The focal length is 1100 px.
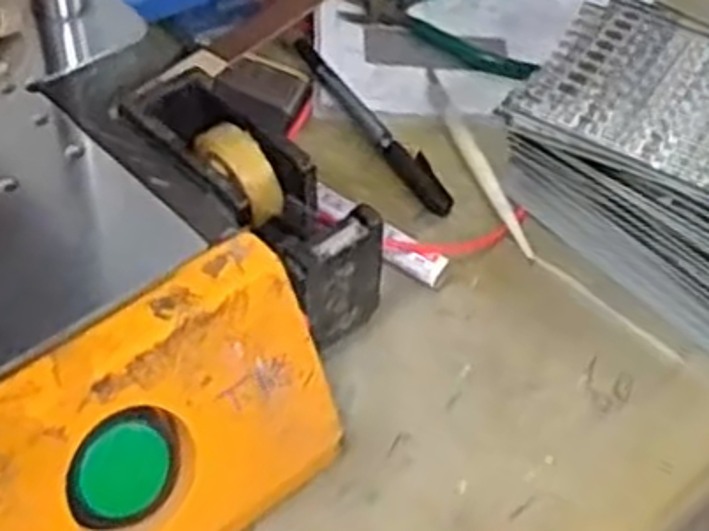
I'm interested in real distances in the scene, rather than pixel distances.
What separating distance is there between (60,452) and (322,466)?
0.386 feet

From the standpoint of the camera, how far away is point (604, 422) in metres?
0.477

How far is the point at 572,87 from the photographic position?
1.711 feet

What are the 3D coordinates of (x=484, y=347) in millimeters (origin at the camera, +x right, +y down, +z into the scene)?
(60, 38, 503)

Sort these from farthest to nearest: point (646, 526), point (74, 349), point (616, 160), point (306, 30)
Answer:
point (306, 30) > point (616, 160) > point (646, 526) > point (74, 349)

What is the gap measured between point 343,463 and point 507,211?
0.541 ft

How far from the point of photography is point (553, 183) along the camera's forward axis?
535 mm

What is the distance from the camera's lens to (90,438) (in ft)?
1.262

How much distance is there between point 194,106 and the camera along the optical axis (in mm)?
503

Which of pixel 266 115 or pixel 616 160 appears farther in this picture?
pixel 266 115

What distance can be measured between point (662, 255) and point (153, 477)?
252 millimetres

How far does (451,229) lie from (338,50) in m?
0.142

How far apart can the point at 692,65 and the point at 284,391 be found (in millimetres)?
269

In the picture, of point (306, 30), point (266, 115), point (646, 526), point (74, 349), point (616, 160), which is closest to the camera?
point (74, 349)

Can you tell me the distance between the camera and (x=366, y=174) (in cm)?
57.4

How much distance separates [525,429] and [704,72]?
0.203 meters

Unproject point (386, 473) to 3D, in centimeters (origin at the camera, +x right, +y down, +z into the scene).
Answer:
(1.3, 8.5, 45.1)

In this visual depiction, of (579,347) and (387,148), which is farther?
(387,148)

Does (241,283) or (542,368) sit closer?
(241,283)

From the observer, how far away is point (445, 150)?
581mm

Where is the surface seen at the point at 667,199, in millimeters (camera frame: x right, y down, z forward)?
(143, -30, 497)

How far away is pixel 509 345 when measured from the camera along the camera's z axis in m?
0.504

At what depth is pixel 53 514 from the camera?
373 mm
